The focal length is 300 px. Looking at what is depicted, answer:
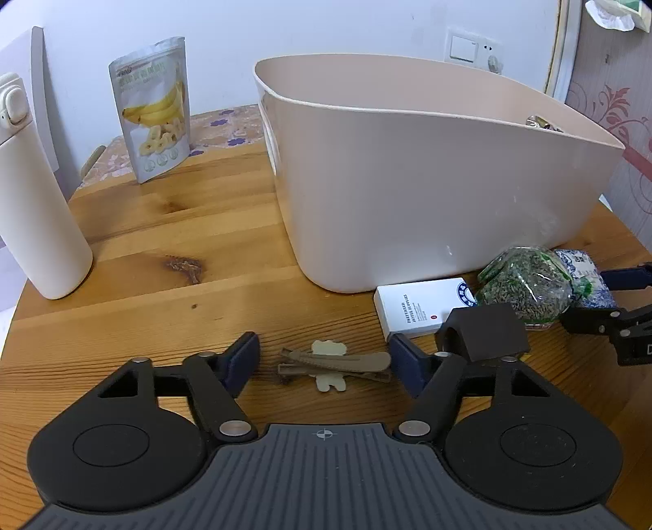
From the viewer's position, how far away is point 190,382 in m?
0.080

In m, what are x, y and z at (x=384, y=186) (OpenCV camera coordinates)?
(0.025, -0.032, 0.120)

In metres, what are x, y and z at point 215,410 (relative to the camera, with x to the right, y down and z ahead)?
(-0.028, 0.036, 0.067)

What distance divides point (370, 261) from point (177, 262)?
146 mm

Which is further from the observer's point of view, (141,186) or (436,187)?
(141,186)

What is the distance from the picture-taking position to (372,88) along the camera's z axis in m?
0.267

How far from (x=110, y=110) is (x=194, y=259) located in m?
0.449

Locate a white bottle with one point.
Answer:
(36,219)

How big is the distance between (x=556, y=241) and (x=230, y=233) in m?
0.275

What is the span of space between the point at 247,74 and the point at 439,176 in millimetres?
487

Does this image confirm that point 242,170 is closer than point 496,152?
No

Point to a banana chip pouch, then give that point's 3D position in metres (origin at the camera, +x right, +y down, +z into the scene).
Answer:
(153,107), at (-0.189, -0.174, 0.262)

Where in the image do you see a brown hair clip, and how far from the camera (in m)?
(339, 363), 0.151 m

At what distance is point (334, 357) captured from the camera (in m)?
0.153

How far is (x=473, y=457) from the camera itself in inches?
1.85

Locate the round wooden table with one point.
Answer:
(163, 293)

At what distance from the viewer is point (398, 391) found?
14.7 centimetres

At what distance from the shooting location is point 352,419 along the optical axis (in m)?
0.137

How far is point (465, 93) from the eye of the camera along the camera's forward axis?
11.28 inches

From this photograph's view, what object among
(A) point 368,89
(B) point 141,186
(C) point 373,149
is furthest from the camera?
(B) point 141,186

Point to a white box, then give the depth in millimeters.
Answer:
(420, 305), 168 millimeters

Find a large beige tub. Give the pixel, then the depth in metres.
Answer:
(428, 175), 0.118 metres

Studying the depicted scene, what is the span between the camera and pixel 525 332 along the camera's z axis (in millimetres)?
134
